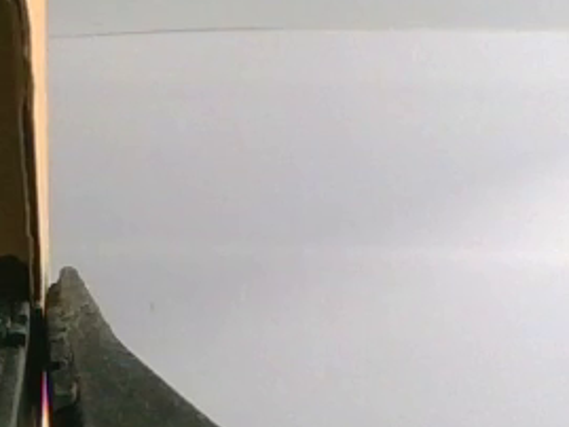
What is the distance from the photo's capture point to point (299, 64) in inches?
37.41

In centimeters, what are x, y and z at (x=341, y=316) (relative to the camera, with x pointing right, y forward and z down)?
(4.7, 86.7, 9.2)

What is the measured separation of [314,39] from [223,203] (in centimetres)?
20.3

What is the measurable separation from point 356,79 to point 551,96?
181mm

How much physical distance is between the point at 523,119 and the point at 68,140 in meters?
0.437

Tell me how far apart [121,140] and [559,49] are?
1.436ft

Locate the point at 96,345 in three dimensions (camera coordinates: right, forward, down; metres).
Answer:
(-0.022, 0.106, 0.016)

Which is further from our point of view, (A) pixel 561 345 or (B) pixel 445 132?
(B) pixel 445 132

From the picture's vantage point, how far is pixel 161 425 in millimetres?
84

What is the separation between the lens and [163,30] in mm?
941

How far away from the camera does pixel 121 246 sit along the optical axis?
0.864 meters

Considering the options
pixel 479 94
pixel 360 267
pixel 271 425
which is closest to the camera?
pixel 271 425

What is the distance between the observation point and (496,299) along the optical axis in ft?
2.914

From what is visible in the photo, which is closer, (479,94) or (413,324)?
(413,324)

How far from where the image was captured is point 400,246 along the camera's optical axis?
896mm

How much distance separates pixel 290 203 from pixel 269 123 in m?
0.086

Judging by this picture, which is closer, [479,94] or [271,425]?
[271,425]

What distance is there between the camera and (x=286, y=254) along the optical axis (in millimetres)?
881

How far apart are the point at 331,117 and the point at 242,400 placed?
29.1 cm

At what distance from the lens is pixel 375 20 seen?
961 mm

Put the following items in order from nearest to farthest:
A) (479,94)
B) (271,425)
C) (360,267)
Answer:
1. (271,425)
2. (360,267)
3. (479,94)

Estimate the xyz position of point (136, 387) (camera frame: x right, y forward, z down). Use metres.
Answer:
(-0.015, 0.094, 0.018)

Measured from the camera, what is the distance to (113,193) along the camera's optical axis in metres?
0.881
